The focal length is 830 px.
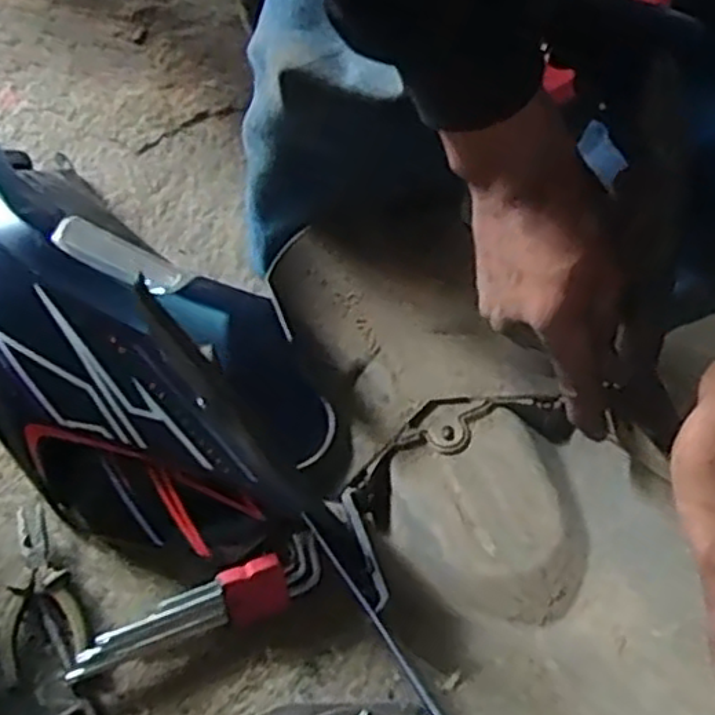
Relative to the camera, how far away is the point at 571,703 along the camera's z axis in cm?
36.0

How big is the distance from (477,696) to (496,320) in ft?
0.549

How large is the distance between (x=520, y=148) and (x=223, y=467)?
0.374m

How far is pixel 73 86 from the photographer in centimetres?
98.5

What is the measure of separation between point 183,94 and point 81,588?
59.7 centimetres

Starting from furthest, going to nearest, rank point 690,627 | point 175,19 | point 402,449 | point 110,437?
point 175,19 > point 110,437 > point 402,449 > point 690,627

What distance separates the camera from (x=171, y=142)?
3.102 ft

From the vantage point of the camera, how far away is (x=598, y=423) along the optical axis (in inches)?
16.71

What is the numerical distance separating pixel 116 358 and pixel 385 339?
0.776 feet

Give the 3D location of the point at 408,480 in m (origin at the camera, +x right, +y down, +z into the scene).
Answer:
(0.030, 0.072, 0.496)

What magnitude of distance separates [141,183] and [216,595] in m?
0.476

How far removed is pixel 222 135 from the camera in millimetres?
959

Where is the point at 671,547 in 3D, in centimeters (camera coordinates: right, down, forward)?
(14.6, 8.8, 40.1)

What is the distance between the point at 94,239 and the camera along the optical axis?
27.43 inches

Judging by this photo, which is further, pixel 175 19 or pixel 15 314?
pixel 175 19

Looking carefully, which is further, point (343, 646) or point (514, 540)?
point (343, 646)

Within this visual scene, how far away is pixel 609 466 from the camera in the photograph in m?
0.466

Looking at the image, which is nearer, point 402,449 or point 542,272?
point 542,272

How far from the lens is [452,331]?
53.9cm

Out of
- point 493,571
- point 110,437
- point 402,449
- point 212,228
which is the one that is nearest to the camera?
point 493,571

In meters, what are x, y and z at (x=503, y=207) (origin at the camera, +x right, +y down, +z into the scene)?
(0.068, -0.070, 0.393)

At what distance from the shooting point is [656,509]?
0.421 m

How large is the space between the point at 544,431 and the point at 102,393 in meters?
0.351
